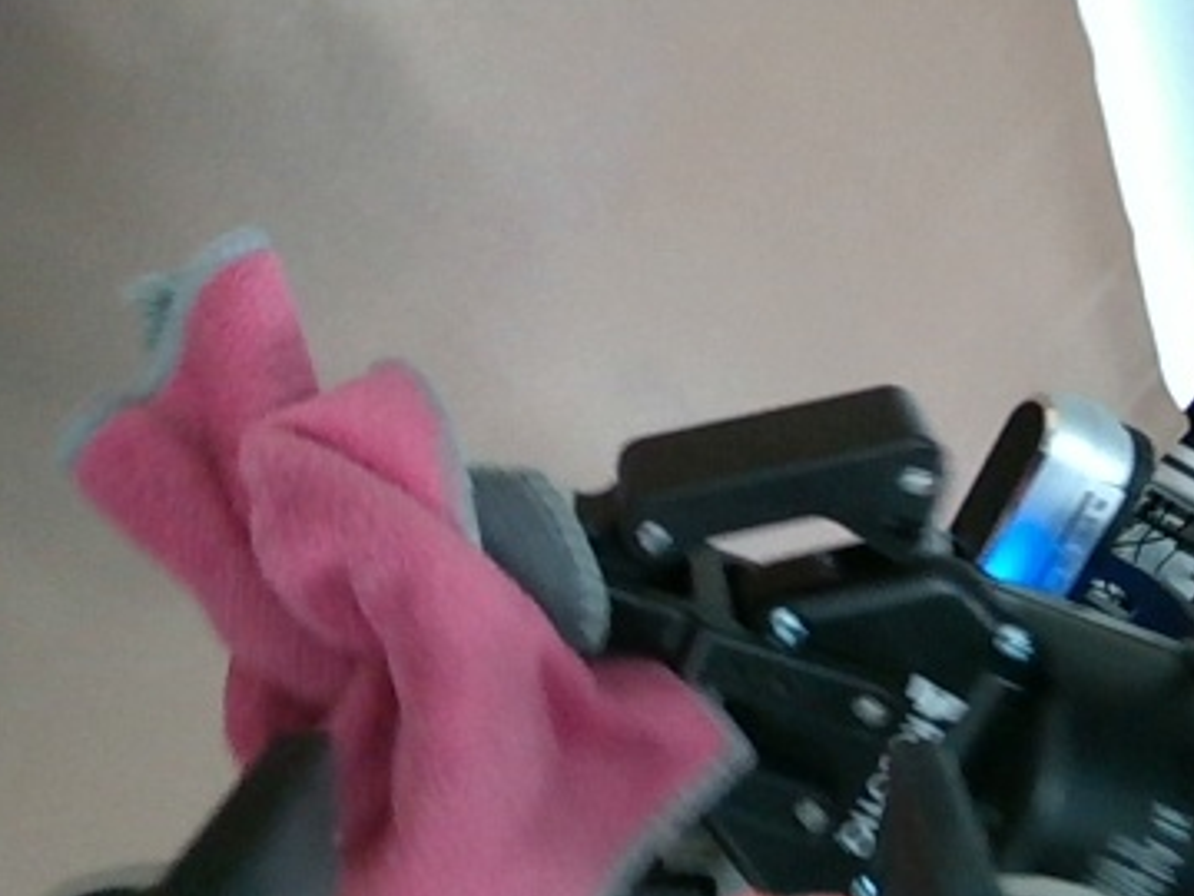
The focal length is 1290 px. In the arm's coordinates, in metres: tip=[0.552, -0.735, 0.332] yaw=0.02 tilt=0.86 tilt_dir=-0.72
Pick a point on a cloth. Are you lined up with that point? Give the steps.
Cloth: pixel (399, 675)
Going straight down, the gripper lands at: (433, 649)
Offset right in the picture ~ -0.005 m
Offset up in the picture ~ -0.004 m
Picture right, in the arm's axes = (cos(yaw), sin(yaw)) = (cos(0.02), sin(0.02)) = (1.000, 0.020)
Picture up, in the arm's axes = (-sin(yaw), cos(yaw)) = (-0.020, 1.000)
Move = offset right * picture right + offset up * picture up = -0.005 * (1.000, 0.020) + (-0.004) * (-0.020, 1.000) = (-0.005, -0.004) m
Goal = tip + move = (0.552, -0.735) + (-0.005, -0.004) = (0.547, -0.739) m
Length of the move = sqrt((-0.005)**2 + (-0.004)**2) = 0.006 m
Lined up (within 0.02 m)? 0.006 < 0.02, so yes
